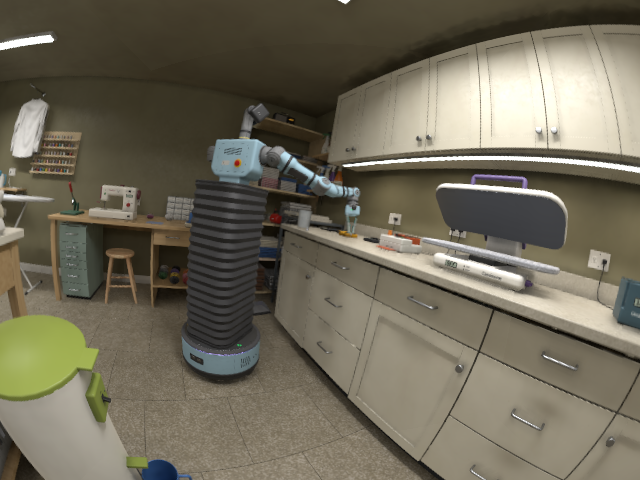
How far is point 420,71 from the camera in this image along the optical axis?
1.205 meters

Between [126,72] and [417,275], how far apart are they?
3.108 meters

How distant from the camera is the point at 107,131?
5.857ft

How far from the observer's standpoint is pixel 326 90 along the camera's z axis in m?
2.158

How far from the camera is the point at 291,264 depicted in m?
1.861

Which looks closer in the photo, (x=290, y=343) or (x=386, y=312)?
(x=386, y=312)

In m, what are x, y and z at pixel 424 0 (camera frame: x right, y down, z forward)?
(0.539, -1.235, 0.783)

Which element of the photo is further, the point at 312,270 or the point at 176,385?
the point at 312,270

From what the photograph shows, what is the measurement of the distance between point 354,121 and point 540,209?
4.771ft

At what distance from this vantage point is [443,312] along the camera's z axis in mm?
781

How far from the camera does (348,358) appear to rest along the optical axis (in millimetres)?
1194

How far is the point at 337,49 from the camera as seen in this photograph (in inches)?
56.74

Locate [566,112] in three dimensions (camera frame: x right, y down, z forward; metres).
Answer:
(0.973, -0.503, 0.545)

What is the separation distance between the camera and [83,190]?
1.764 meters

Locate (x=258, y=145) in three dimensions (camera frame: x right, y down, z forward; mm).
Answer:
(-317, -487, 1202)

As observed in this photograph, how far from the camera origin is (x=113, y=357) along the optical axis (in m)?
1.062

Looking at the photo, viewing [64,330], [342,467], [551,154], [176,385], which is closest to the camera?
[64,330]

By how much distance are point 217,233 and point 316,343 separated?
0.841 metres

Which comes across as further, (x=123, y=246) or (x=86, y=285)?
(x=123, y=246)

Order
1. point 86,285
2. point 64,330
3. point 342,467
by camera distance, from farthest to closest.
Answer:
1. point 86,285
2. point 342,467
3. point 64,330

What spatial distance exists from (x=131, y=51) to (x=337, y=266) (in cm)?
248.2

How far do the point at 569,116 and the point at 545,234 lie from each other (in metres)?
0.497

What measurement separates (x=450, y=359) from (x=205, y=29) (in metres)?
2.353
